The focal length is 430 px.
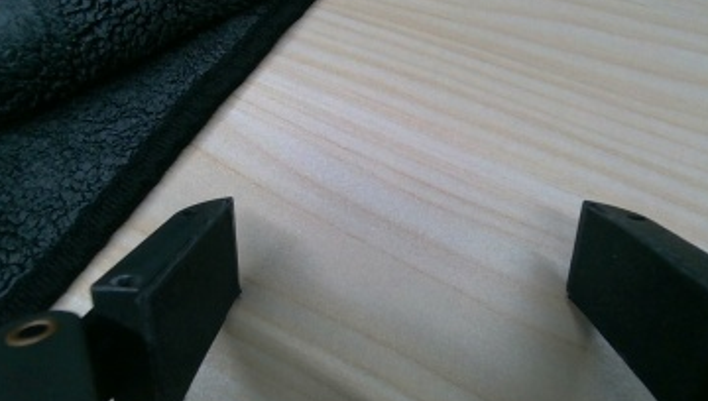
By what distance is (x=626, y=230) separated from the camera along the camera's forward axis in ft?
0.236

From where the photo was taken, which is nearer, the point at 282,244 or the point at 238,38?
the point at 282,244

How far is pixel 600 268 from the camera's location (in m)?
0.079

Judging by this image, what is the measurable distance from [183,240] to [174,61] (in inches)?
3.50

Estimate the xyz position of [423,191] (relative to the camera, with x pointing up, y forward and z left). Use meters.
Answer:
(0.002, 0.115, -0.019)

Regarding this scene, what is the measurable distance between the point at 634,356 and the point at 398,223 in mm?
57

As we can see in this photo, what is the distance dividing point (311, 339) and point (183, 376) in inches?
1.39

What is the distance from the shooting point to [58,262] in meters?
0.107

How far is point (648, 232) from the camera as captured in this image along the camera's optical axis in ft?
0.234

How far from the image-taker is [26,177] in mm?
118

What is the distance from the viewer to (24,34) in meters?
0.114

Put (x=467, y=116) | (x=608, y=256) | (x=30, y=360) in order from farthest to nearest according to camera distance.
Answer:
(x=467, y=116) > (x=608, y=256) > (x=30, y=360)

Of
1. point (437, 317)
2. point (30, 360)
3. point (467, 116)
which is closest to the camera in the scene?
point (30, 360)

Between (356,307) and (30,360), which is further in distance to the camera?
(356,307)

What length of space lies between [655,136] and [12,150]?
0.186 meters

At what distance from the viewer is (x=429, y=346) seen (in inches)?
3.82

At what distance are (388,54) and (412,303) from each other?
8.2 cm

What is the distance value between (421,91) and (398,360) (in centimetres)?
7.9

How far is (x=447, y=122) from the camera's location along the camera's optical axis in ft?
0.413

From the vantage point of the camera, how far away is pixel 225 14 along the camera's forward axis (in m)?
0.142

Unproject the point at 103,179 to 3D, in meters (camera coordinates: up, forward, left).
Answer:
(0.006, 0.118, 0.069)

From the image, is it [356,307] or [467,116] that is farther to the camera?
[467,116]

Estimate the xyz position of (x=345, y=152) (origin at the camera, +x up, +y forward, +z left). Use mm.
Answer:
(14, 122, 2)
